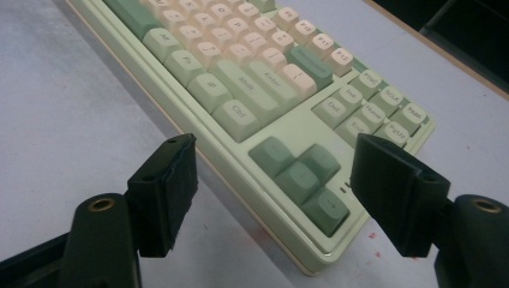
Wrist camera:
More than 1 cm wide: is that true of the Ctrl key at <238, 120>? yes
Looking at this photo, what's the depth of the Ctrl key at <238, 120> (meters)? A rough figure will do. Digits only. 0.14
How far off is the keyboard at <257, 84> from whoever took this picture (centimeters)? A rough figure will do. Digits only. 16
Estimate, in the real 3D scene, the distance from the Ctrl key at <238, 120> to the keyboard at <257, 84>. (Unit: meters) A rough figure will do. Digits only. 0.03
